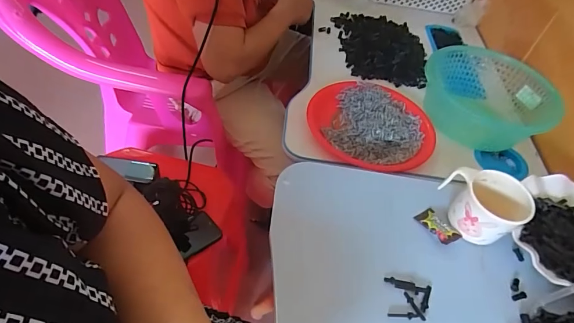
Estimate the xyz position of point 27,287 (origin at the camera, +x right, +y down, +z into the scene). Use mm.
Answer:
(-141, 68, 194)

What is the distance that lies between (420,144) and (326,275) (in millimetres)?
356

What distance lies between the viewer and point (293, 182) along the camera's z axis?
523 mm

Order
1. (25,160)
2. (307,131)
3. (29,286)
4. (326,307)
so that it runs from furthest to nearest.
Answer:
1. (307,131)
2. (326,307)
3. (25,160)
4. (29,286)

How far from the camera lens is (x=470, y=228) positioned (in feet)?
1.575

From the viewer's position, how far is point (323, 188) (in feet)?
1.689

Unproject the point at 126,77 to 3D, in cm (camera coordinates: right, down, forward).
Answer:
(-34.1, -17.8, 78.6)

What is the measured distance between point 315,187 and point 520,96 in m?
0.528

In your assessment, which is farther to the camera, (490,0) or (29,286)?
(490,0)

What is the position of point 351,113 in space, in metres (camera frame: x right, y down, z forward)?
(0.123, -0.092, 0.739)

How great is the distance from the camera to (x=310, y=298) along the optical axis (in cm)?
42.7

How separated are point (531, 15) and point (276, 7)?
57.3 cm

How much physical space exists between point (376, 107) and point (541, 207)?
0.312 metres

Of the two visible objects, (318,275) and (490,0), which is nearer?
(318,275)

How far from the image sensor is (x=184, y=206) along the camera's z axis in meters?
0.757

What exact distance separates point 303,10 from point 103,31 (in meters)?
0.632

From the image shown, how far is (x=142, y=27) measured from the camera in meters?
1.280

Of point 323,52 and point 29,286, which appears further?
point 323,52

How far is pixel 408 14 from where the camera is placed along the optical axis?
1.120 meters

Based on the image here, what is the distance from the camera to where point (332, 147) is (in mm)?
666

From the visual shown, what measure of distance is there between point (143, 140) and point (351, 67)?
0.588 metres

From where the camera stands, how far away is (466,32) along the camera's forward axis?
1100 millimetres

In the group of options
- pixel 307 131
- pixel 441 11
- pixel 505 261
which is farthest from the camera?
pixel 441 11
